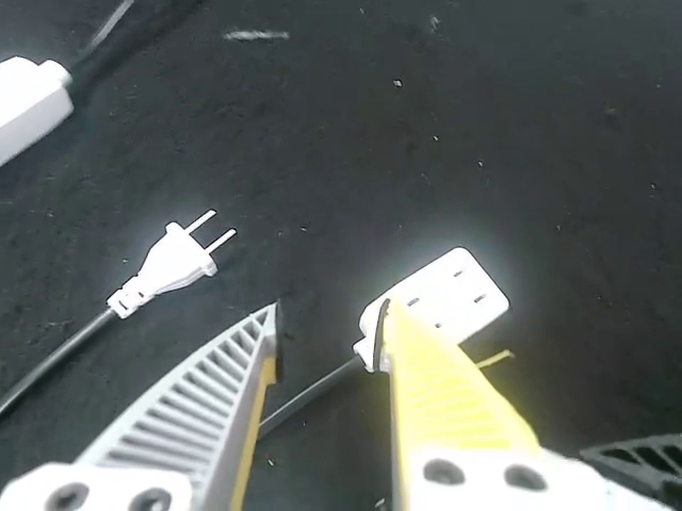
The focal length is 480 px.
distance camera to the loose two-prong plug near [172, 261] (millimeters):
186
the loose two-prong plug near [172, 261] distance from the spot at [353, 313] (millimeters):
74
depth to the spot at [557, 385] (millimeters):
188
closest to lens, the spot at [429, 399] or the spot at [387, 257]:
spot at [429, 399]
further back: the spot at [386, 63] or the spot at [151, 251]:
spot at [386, 63]
